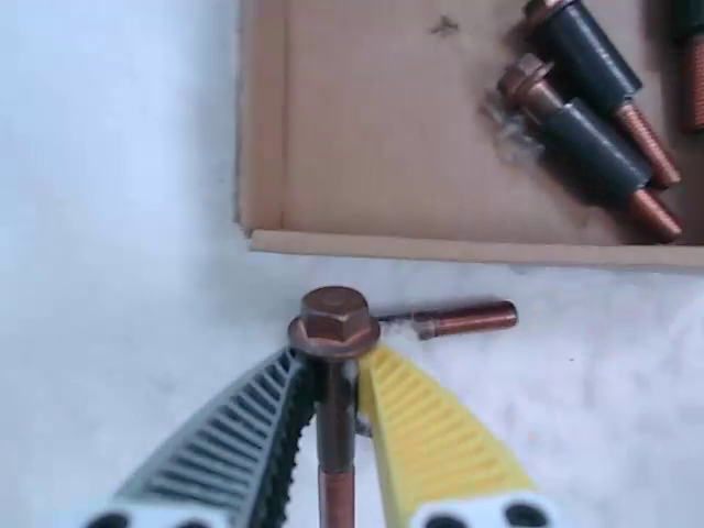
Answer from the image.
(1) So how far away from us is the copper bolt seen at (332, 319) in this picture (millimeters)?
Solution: 116 millimeters
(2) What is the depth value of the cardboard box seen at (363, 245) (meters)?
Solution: 0.147 meters
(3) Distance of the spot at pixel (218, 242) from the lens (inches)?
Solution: 7.3 inches
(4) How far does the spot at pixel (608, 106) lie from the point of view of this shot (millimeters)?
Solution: 175 millimeters
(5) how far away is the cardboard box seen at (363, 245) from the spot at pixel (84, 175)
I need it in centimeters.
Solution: 11.8 centimeters
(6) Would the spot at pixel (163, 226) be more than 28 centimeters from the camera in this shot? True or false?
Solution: False
